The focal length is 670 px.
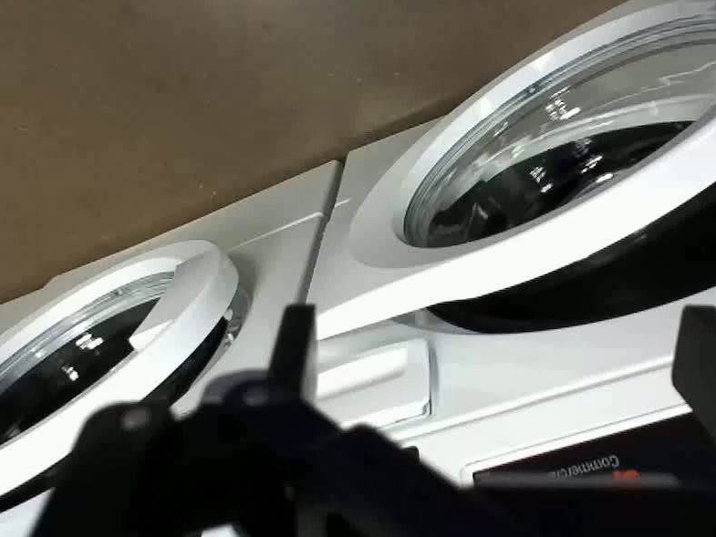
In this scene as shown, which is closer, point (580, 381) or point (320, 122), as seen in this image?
point (580, 381)

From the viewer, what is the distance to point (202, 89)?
1.275 meters

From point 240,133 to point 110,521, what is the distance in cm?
127.5

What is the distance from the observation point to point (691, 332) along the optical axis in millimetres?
152

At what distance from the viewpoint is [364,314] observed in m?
0.629

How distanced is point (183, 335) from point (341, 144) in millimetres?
676

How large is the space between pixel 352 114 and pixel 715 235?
0.825 meters

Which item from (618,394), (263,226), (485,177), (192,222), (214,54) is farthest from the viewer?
(192,222)

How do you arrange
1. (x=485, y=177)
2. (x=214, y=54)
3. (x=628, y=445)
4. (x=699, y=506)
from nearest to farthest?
(x=699, y=506)
(x=628, y=445)
(x=485, y=177)
(x=214, y=54)

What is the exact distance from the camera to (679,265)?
0.557 meters

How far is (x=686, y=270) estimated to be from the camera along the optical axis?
0.552m

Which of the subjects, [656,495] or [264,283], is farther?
[264,283]

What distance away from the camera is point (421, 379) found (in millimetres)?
540

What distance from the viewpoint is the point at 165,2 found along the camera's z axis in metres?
1.208

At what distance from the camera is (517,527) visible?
0.254 feet

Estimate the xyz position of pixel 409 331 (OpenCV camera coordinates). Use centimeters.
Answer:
(4.9, 5.9, 63.1)

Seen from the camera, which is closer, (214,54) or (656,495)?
(656,495)

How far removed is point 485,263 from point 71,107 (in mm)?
1052

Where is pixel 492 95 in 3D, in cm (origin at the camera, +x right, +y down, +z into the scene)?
(17.7, -23.0, 87.8)

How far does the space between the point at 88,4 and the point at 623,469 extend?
119.4 centimetres

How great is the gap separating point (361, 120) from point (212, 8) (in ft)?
1.108

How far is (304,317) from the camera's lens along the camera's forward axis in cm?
15.1

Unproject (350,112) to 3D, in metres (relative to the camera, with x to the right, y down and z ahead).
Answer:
(-0.014, -0.301, 1.284)
